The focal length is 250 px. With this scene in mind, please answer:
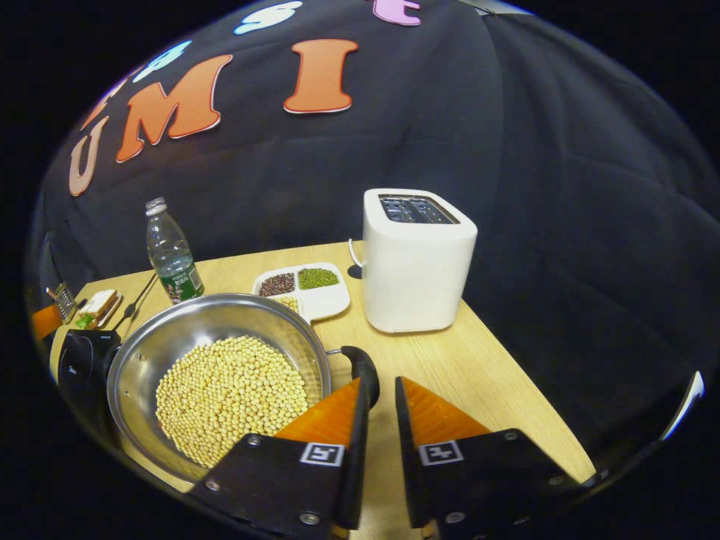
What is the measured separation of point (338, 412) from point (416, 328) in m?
0.188

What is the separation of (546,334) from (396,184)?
60.0 centimetres

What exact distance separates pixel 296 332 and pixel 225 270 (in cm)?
31.4

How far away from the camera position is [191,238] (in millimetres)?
499

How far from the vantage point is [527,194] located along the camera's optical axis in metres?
0.477

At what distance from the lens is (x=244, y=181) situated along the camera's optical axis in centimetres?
47.6

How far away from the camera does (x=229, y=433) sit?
14.1 cm

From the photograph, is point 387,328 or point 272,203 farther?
point 272,203

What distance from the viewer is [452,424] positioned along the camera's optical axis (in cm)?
7.8

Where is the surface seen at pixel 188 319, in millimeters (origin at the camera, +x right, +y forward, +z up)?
(-212, 232, -67)

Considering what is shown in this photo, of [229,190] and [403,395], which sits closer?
[403,395]

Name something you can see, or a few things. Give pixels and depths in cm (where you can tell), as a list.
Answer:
- white toaster (418, 259): 22.5 cm
- wooden table (489, 374): 21.5 cm
- steel pot (151, 352)
- plastic bottle (170, 254)

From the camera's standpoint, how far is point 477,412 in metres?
0.174

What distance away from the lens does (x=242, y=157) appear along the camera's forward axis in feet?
1.459

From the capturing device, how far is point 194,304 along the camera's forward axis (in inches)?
9.32

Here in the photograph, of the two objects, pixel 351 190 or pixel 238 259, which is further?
pixel 351 190

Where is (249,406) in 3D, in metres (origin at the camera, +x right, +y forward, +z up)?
(-0.106, 0.171, -0.142)

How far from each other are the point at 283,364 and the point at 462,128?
0.705 m
